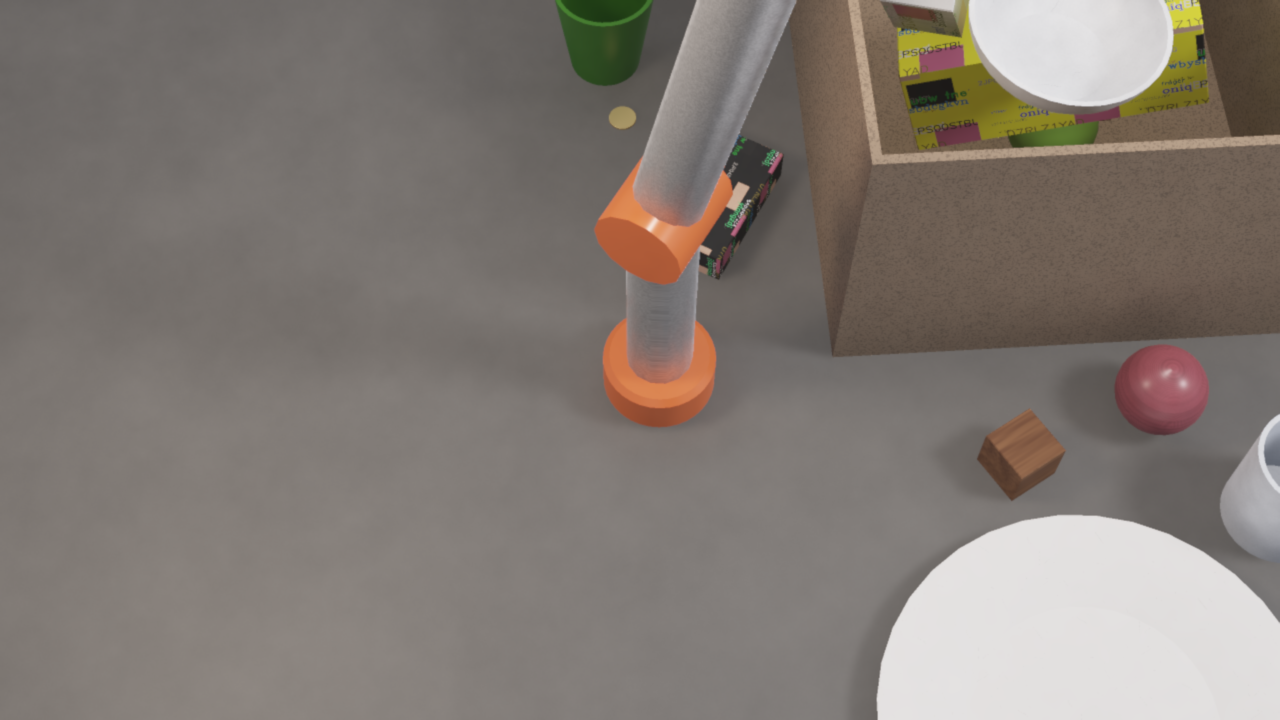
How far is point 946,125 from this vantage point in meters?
1.184

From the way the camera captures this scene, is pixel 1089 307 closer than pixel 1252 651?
No

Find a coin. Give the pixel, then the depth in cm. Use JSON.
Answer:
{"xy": [622, 118], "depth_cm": 126.6}

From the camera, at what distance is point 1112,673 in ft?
3.533

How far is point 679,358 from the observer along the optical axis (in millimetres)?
1109

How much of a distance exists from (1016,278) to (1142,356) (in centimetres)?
9.7

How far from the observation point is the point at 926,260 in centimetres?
108.0

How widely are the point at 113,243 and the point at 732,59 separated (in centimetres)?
56.4

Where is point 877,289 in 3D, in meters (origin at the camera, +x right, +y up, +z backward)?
(0.144, 0.043, -1.107)

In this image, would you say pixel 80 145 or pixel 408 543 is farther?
pixel 80 145

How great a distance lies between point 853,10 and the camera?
3.400 ft

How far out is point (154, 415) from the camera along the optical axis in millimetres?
1158

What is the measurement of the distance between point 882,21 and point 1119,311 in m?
0.292

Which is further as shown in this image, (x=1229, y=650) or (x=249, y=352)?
(x=249, y=352)

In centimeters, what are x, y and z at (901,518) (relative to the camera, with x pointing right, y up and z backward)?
(16.1, -9.8, -112.7)

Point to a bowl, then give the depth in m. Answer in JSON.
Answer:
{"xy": [1072, 49], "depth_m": 1.113}

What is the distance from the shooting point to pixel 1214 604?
1.088 metres

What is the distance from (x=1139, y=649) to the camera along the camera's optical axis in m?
1.084

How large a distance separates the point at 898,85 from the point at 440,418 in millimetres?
402
